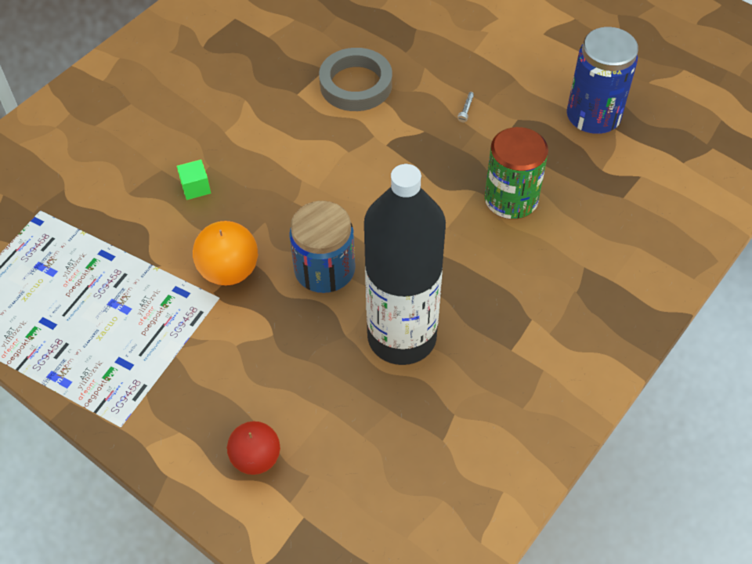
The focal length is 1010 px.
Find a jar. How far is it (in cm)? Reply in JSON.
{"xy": [602, 80], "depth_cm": 137.1}
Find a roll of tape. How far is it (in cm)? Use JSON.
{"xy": [354, 60], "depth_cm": 153.4}
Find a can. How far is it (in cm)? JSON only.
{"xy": [515, 172], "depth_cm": 129.5}
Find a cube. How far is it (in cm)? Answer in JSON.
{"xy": [193, 179], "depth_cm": 137.8}
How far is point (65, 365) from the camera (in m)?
1.259
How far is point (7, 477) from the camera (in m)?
1.998
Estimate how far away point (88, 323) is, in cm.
129.2
